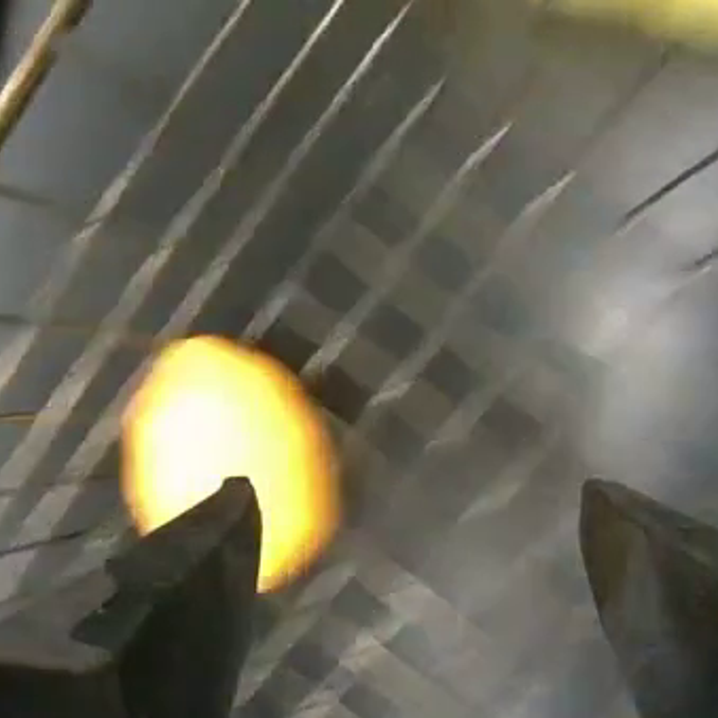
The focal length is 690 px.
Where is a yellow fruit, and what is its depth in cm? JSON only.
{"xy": [221, 420], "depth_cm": 19.1}
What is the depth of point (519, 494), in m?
0.236
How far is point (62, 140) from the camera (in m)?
0.244
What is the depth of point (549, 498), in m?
0.235
